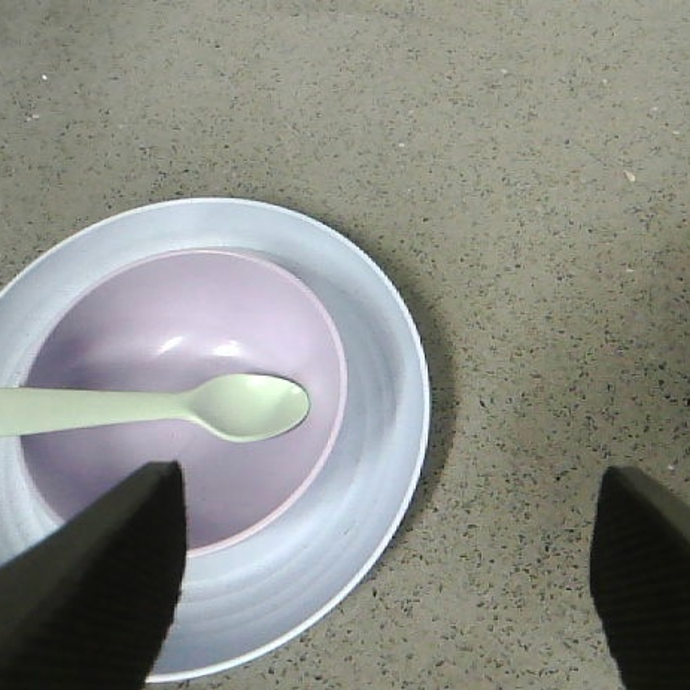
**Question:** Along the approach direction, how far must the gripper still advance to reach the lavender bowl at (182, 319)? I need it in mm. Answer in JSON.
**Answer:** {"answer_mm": 235}

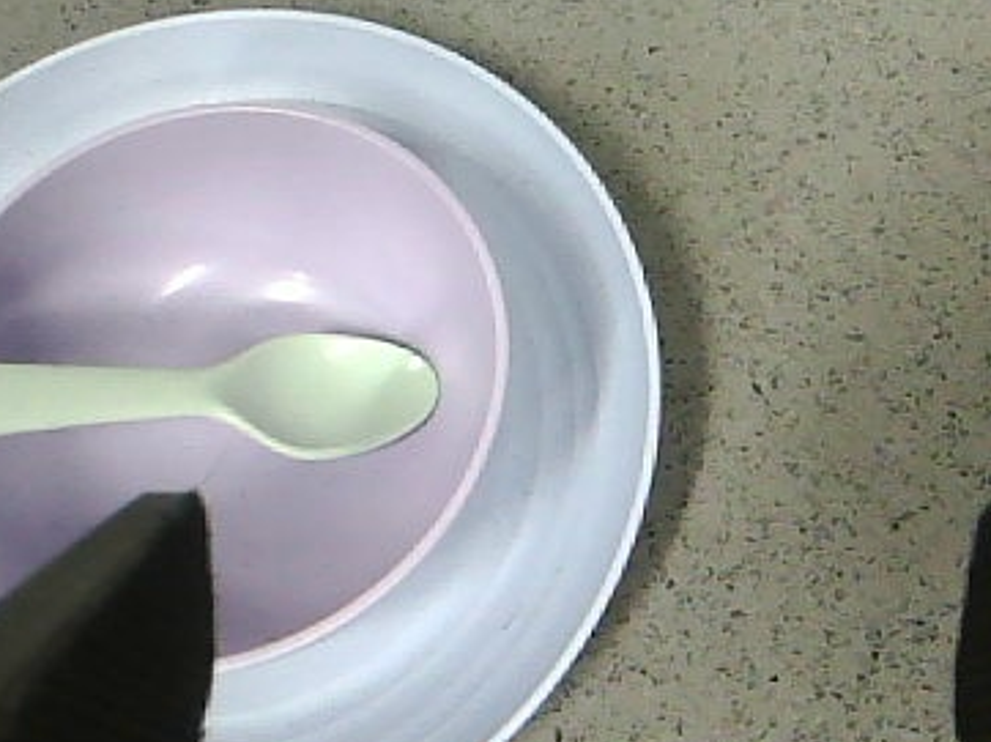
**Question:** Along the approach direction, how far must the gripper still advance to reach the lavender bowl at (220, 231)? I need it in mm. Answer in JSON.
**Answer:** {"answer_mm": 235}

